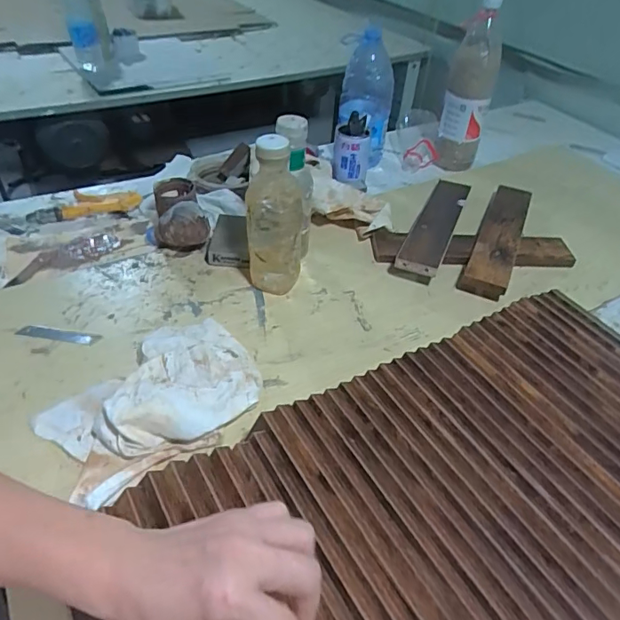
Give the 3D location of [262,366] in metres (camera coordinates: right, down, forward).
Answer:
(-0.057, 0.068, 0.602)

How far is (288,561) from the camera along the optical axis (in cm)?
29.6

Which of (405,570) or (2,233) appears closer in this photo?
(405,570)

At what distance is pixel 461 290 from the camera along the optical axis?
725 millimetres

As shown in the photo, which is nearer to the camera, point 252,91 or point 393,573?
point 393,573

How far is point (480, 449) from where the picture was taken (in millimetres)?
467

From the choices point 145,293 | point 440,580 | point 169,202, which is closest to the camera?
point 440,580

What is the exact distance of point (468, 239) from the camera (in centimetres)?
80.6

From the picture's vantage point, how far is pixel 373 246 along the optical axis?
0.780m

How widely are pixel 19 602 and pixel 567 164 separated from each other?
102.8cm

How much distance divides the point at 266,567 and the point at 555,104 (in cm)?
144.7

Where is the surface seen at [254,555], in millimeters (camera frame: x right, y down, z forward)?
(-33, 145, 294)

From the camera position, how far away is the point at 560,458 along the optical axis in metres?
0.467

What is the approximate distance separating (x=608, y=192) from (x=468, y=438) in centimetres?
68.9

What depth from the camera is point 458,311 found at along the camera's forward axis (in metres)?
0.692

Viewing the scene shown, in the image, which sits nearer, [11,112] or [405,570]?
[405,570]

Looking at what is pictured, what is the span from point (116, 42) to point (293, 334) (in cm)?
107.4

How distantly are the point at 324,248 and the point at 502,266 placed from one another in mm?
268

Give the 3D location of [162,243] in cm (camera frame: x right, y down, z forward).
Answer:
(-22.3, -10.0, 75.4)

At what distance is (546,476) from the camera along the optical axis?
1.483 ft

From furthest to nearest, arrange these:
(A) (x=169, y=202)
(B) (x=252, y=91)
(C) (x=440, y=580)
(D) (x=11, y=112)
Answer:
(B) (x=252, y=91)
(D) (x=11, y=112)
(A) (x=169, y=202)
(C) (x=440, y=580)

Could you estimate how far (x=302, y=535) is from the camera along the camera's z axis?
12.24 inches

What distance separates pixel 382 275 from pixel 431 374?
0.794 feet
